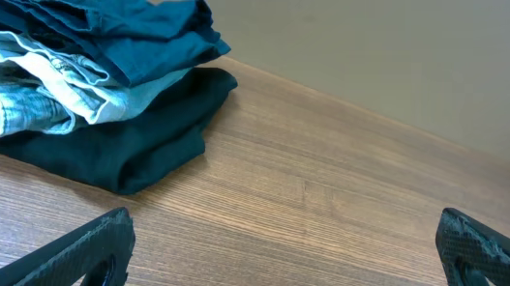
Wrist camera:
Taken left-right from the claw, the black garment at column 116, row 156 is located fourteen centimetres left.
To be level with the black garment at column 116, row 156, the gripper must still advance fourteen centimetres.
